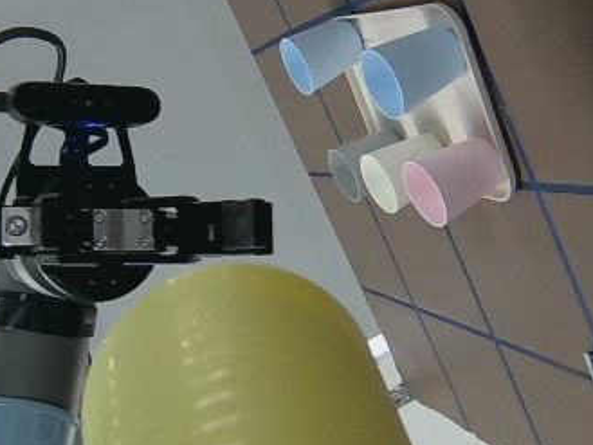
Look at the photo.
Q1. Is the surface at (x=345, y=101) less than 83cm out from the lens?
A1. No.

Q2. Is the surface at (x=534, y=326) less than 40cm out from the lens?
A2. No.

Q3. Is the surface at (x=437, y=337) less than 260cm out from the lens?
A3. Yes.

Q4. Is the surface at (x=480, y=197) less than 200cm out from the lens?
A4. Yes.

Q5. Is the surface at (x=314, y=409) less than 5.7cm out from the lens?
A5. No.

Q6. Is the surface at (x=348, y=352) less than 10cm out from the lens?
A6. No.

